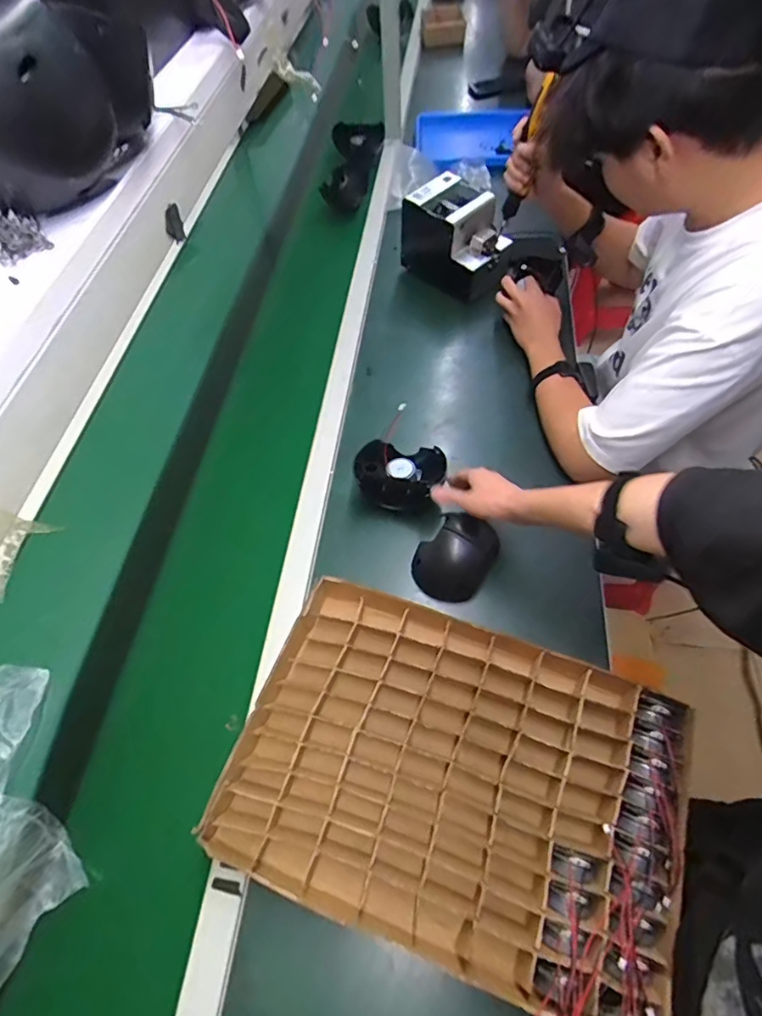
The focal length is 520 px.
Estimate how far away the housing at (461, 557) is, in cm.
70.0
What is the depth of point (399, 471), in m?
0.73
